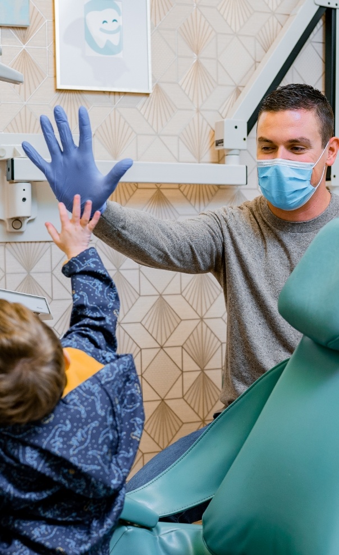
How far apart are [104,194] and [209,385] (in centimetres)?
116

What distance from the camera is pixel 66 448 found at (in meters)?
0.82

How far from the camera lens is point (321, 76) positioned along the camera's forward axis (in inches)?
88.4

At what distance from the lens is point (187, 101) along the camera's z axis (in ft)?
6.75

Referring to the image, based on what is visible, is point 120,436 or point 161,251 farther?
point 161,251

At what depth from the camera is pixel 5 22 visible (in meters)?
1.83

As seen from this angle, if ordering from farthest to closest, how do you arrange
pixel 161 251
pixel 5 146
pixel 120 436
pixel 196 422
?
1. pixel 196 422
2. pixel 5 146
3. pixel 161 251
4. pixel 120 436

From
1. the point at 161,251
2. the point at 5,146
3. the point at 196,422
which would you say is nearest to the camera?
the point at 161,251

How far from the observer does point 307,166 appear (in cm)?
156

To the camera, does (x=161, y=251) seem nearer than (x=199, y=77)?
Yes

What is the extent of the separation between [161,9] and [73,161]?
107cm

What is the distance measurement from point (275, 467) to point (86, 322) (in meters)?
0.37

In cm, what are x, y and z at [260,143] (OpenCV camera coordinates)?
(24, -35, 160)

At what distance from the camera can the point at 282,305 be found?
3.03 feet

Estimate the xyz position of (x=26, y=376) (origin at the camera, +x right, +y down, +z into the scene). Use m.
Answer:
(-0.18, 0.12, 0.77)

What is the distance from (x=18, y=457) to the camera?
0.80 metres

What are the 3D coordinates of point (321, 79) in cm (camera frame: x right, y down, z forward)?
(56, -73, 225)

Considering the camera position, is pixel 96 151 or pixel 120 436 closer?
pixel 120 436

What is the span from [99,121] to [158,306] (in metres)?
0.63

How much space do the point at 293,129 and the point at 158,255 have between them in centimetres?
47

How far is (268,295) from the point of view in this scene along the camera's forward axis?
1529mm

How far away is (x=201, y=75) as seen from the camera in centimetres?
207

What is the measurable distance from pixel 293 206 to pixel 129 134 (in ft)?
2.23
